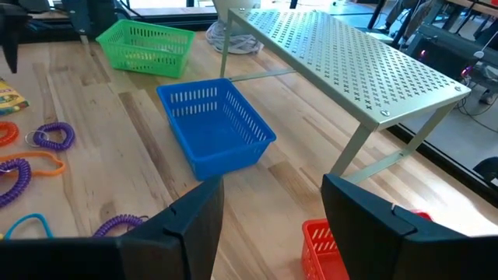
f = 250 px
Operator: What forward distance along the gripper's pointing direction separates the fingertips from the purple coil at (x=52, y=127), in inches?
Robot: 8.9 inches
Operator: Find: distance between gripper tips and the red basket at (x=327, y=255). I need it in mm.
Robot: 211 millimetres
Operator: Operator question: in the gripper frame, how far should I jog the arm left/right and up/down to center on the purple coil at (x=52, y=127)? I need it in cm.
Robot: Left by 28.4 centimetres and down by 4.7 centimetres
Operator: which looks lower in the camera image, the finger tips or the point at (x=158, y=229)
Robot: The point at (x=158, y=229)
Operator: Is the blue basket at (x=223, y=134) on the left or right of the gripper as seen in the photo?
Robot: Left
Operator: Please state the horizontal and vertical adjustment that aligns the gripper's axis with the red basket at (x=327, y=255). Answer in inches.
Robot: Right by 2.7 inches and down by 6.3 inches
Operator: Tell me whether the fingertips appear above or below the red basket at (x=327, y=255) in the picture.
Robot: Above
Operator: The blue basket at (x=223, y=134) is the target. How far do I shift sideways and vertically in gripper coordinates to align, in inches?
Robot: Left by 2.3 inches and down by 2.9 inches
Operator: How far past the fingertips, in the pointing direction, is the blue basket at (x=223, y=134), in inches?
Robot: 10.6 inches
